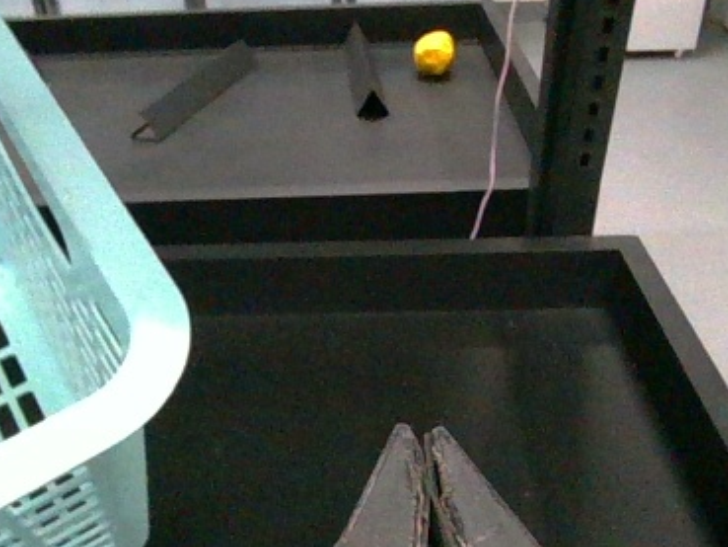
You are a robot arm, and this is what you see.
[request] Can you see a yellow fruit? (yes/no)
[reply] yes
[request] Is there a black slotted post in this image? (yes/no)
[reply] yes
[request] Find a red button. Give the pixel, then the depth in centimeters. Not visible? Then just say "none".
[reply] none
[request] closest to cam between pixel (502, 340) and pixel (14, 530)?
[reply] That's pixel (14, 530).
